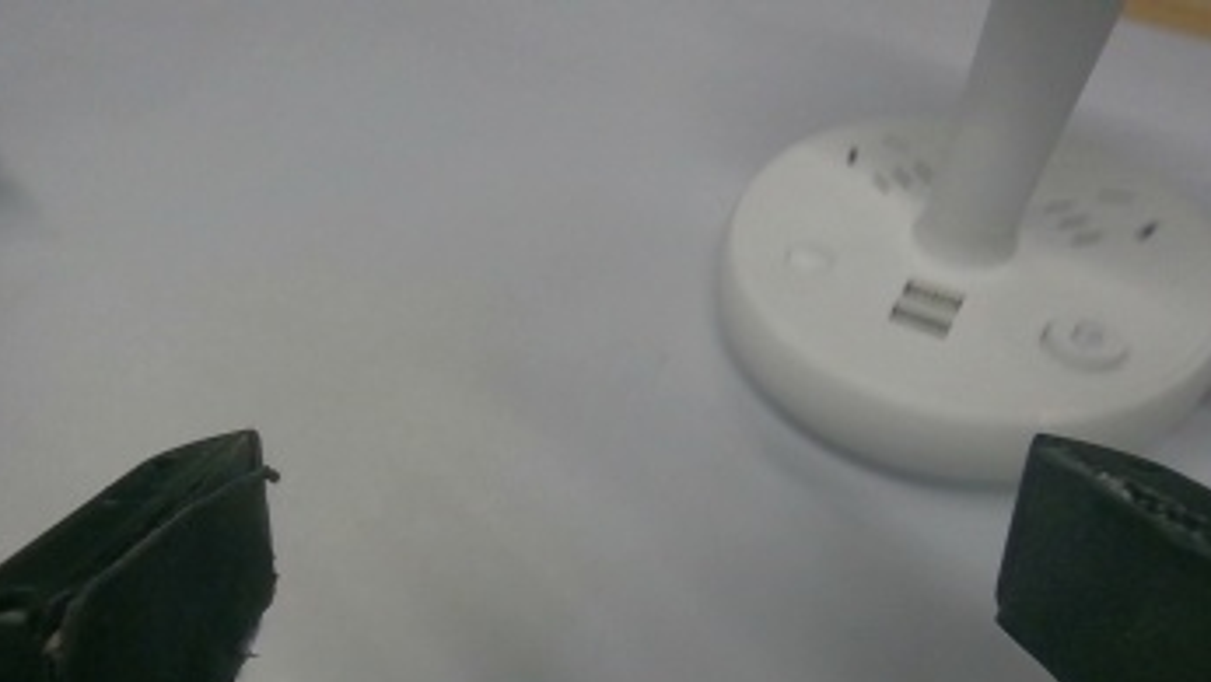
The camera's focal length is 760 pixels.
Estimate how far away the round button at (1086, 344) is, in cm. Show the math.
Actual size ≈ 1.7 cm
Edges: (1044, 344), (1125, 344)
Apparent size = 1125 − 1044 = 81 px
Depth = focal length × actual size / apparent size = 760 × 1.7 / 81 = 16.0 cm
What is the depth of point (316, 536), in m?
0.194
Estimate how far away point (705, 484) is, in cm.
19.1
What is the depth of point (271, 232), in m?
0.272
